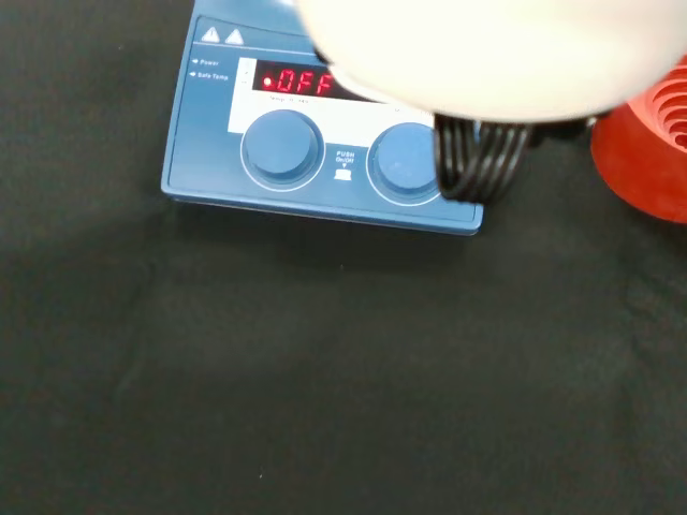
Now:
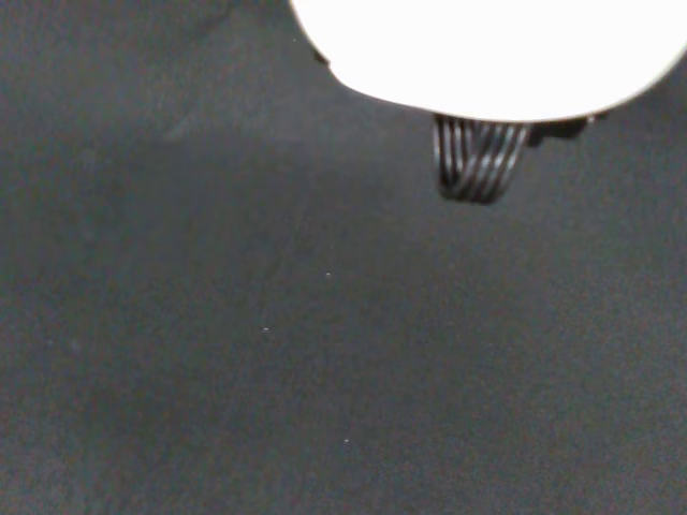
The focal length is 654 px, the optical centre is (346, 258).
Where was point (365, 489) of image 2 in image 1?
out of view
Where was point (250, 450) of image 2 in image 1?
out of view
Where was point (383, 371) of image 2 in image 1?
out of view
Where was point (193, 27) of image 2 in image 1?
[137, 303]
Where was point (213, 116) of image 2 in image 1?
[160, 371]
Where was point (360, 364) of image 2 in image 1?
out of view
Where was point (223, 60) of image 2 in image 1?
[163, 324]
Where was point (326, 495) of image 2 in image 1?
out of view
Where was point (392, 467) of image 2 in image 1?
out of view
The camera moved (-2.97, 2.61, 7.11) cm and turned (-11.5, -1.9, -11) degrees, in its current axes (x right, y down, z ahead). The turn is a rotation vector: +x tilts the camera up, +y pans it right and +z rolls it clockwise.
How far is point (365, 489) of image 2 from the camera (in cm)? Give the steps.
Same point in image 1: out of view, so can't triangulate
Depth by eye ~ 19.8 cm
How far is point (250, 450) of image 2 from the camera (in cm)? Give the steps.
Same point in image 1: out of view, so can't triangulate
Depth by eye ~ 20.1 cm
